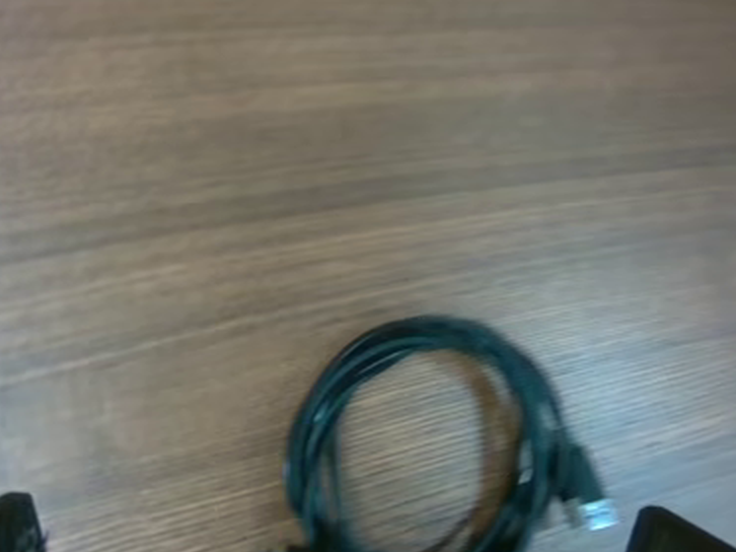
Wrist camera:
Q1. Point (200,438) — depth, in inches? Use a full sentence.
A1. Point (200,438) is at a depth of 10.1 inches.

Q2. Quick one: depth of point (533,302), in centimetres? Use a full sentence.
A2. The distance from the camera to point (533,302) is 32.8 centimetres.

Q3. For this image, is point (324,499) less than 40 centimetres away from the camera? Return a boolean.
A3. true

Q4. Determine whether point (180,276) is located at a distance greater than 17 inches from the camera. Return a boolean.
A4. false

